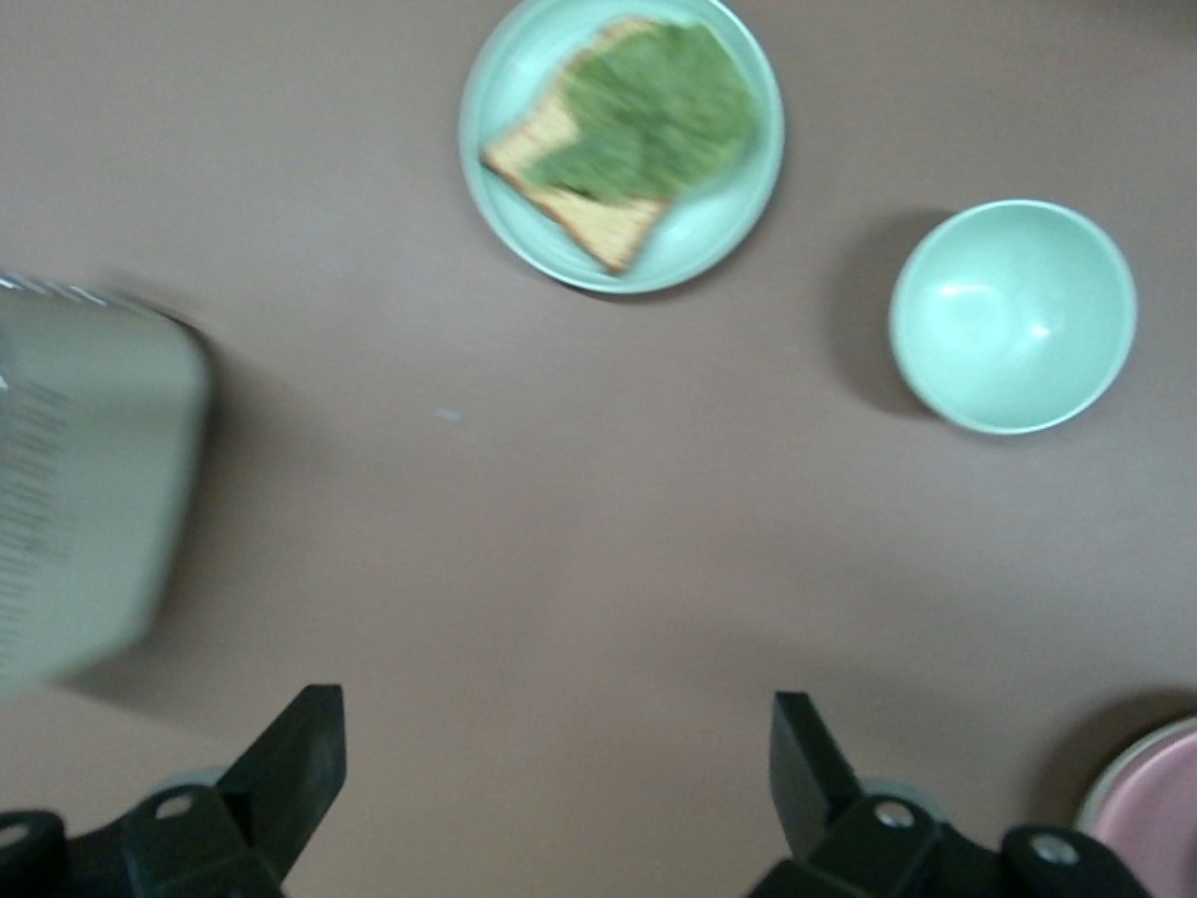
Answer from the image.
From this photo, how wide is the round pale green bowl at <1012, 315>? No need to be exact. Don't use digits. fourteen centimetres
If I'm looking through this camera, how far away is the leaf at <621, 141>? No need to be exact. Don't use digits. forty-four centimetres
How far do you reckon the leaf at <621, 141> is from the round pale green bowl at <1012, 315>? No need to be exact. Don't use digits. twenty-seven centimetres
